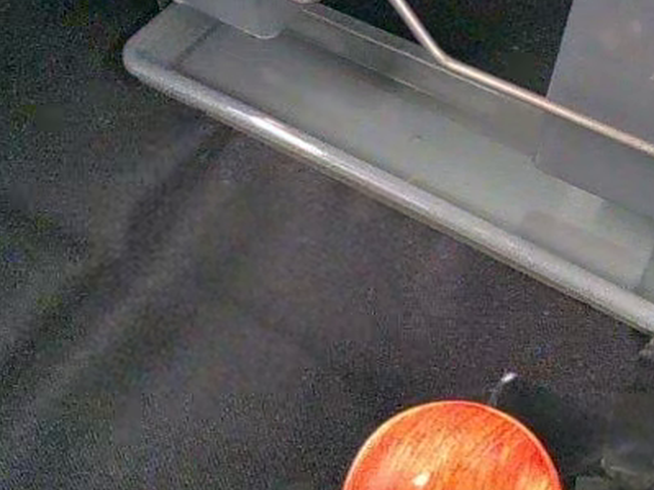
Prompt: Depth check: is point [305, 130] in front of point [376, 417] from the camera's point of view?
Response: no

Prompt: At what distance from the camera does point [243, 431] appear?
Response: ~0.209 metres

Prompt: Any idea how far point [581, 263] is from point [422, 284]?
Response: ~0.054 metres

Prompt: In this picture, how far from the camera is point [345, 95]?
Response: ~0.251 metres

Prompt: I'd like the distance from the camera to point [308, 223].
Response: ~0.234 metres

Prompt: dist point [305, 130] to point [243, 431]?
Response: ~0.110 metres

